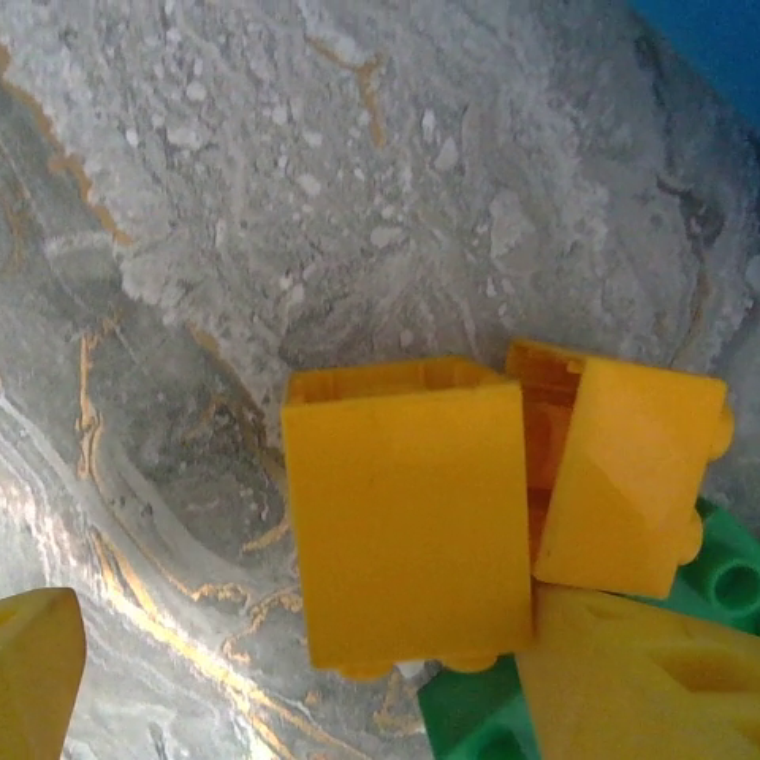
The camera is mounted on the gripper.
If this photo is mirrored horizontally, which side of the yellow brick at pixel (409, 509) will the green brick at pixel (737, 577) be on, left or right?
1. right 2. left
2. left
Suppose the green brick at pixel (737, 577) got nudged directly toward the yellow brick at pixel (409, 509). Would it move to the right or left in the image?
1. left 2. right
1. left
